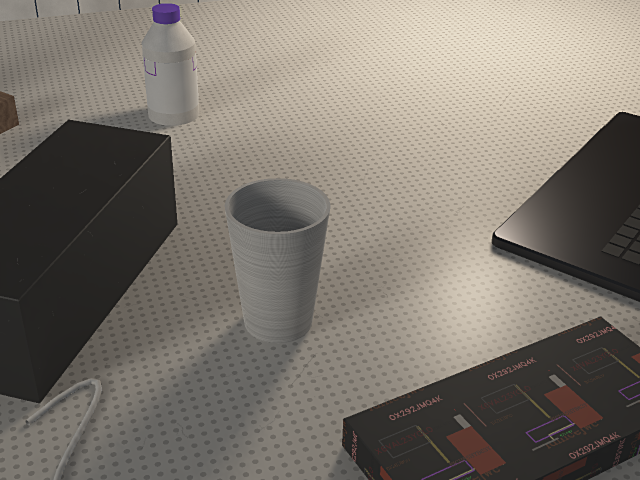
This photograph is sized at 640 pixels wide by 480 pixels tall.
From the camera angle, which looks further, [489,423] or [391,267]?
[391,267]

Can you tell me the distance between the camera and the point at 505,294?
791 millimetres

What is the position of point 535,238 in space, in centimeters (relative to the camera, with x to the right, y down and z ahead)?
(20.1, -0.1, 84.4)

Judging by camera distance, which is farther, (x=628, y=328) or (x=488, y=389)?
(x=628, y=328)

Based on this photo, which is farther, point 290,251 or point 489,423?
point 290,251

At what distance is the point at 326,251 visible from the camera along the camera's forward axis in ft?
2.76

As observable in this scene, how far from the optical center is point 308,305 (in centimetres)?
72.0

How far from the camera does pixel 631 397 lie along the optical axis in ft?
2.12

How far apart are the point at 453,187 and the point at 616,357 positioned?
30.8 centimetres

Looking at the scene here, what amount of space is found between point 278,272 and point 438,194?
30.0cm

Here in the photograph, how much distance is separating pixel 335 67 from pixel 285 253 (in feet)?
1.89

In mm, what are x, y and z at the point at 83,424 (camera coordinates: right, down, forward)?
(-169, 132, 646)

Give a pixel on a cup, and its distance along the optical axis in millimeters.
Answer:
(277, 257), 672 millimeters

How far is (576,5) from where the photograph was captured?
1.41 meters

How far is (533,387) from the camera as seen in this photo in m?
0.65

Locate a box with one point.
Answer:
(75, 243)

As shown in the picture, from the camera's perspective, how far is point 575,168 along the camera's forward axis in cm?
95.6

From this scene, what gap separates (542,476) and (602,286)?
26.4 cm

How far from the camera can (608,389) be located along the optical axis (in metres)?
0.65
